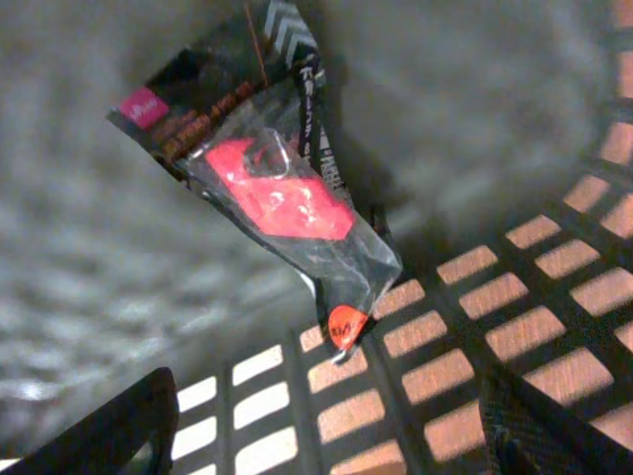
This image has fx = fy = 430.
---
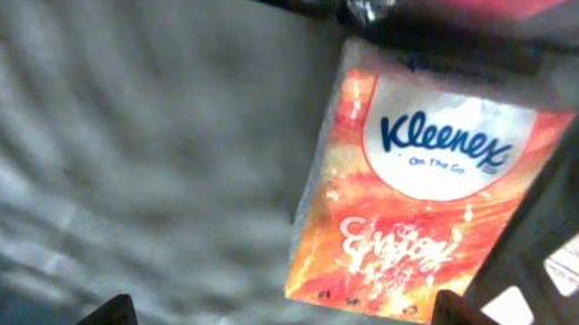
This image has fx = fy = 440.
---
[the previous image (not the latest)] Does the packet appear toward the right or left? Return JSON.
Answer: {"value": "left"}
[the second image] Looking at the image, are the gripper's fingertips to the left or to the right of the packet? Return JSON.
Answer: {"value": "left"}
